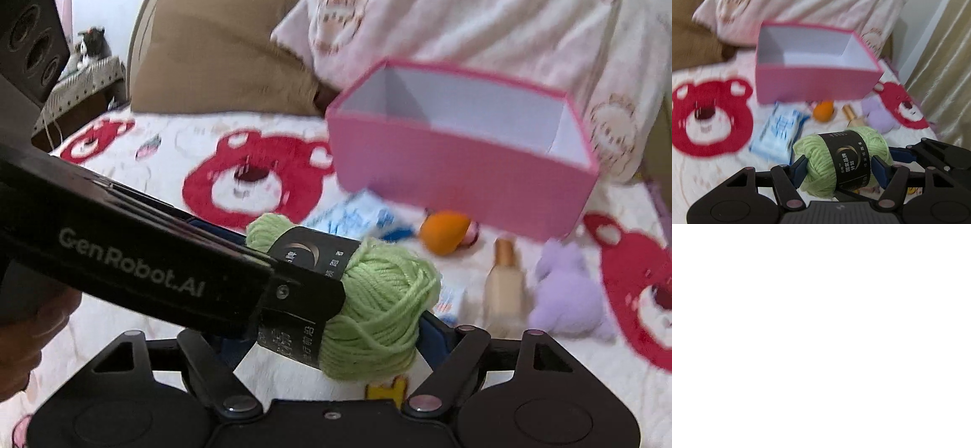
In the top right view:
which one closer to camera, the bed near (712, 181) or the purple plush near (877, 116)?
The bed
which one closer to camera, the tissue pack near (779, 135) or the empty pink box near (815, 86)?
The tissue pack
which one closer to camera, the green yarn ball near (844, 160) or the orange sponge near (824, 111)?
The green yarn ball
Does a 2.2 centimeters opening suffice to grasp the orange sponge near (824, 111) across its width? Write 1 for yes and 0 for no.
0
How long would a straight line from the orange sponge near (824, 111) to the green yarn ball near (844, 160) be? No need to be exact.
0.21 meters
